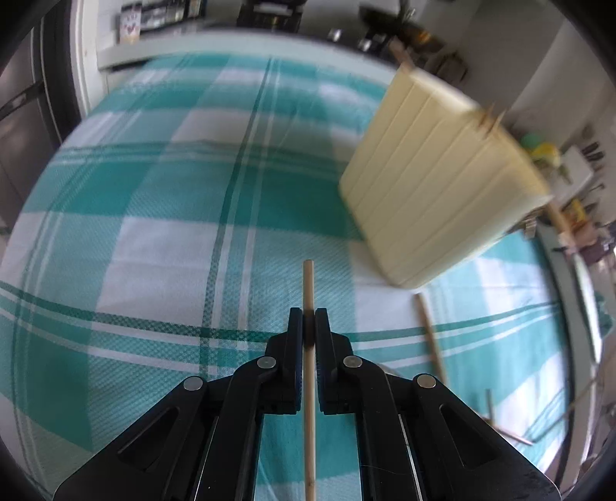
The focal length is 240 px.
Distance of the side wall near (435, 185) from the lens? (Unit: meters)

Estimated at 0.122 meters.

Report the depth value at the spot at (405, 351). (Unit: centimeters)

Around 15.7 centimeters.

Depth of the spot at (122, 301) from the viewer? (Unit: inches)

4.7 inches or so.

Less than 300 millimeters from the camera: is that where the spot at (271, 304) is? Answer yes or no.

yes

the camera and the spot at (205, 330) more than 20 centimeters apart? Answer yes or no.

no

